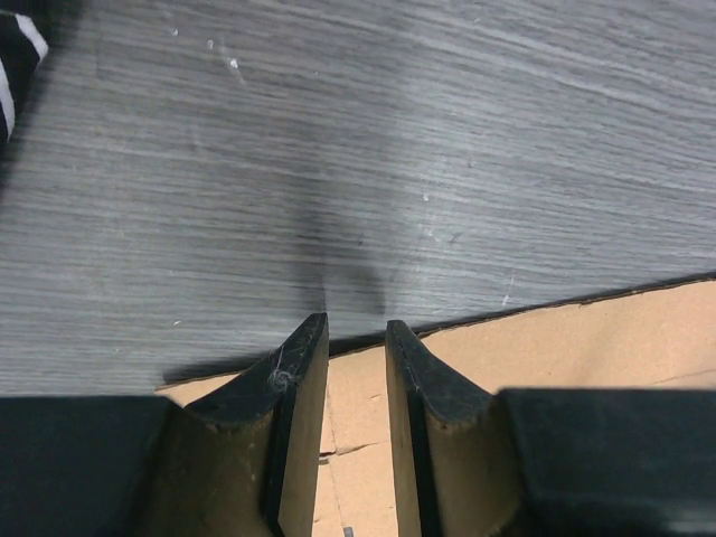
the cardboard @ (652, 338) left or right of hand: Right.
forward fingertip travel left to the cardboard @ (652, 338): 1.7 centimeters.
